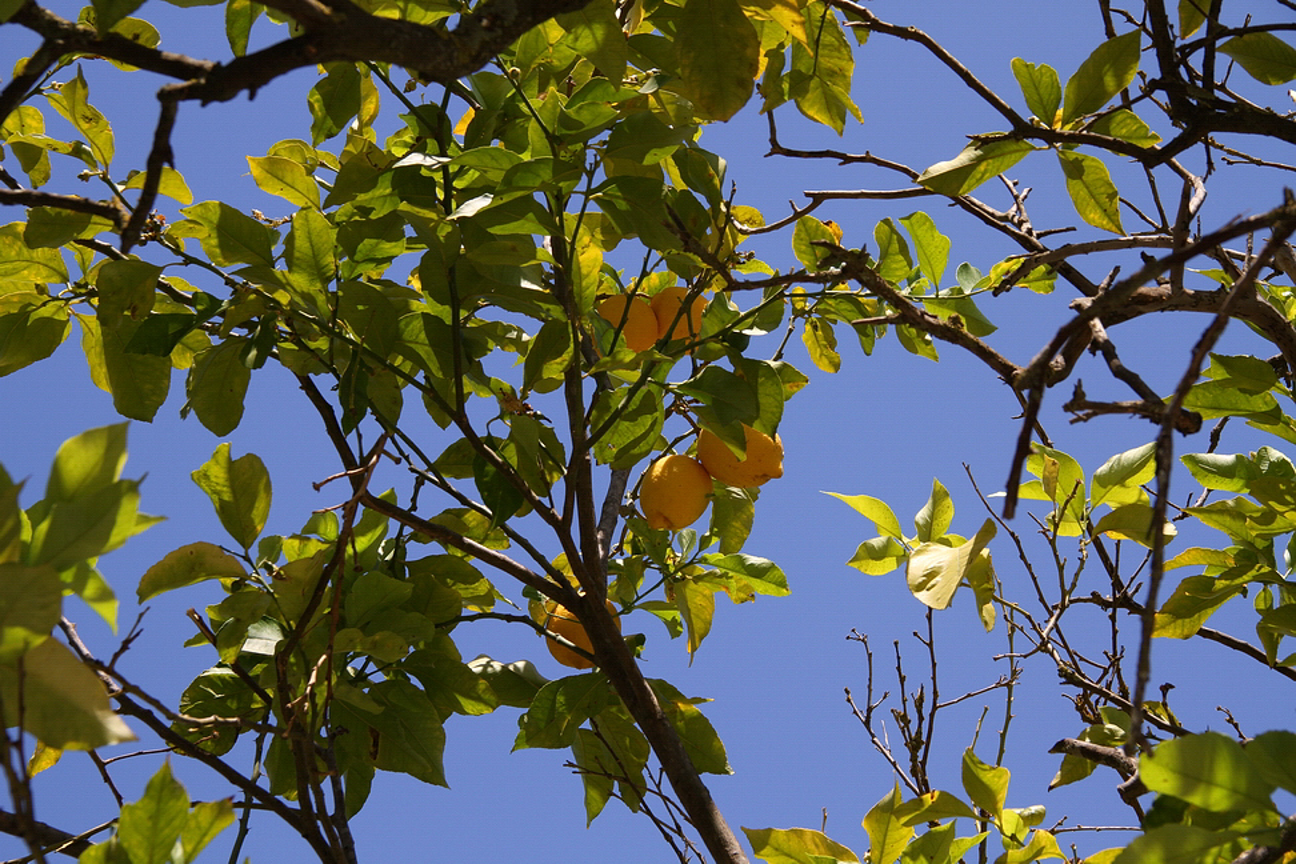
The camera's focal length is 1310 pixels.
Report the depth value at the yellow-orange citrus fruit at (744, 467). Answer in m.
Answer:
1.179 m
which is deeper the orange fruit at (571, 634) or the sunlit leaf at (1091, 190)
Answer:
the orange fruit
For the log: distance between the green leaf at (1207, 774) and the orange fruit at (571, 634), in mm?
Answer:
615 mm
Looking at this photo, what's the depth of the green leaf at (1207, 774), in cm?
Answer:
74.9 cm
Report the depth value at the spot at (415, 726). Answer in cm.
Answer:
106.7 cm
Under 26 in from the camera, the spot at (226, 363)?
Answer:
no
